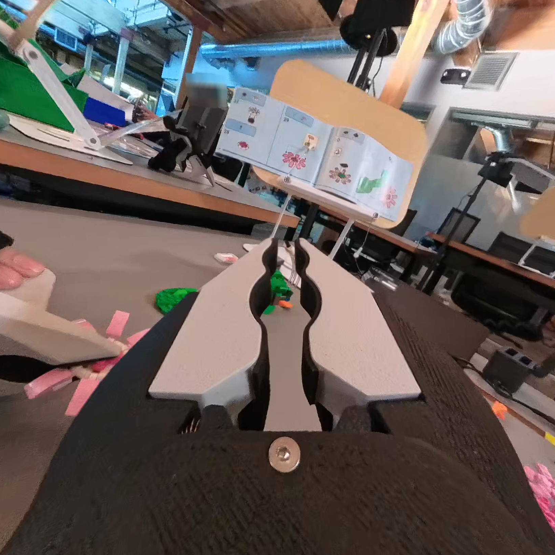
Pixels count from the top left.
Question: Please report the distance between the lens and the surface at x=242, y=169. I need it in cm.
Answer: Its depth is about 335.0 centimetres.

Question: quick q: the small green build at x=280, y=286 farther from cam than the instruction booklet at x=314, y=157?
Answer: no

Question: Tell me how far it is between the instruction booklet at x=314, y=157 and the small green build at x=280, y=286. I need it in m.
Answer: 0.293 metres or so.

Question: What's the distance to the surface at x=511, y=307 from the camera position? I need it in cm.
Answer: Approximately 199.1 centimetres.

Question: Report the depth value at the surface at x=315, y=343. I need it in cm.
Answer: Depth: 7.7 centimetres.

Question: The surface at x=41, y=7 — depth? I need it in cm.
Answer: Estimated at 34.9 centimetres.

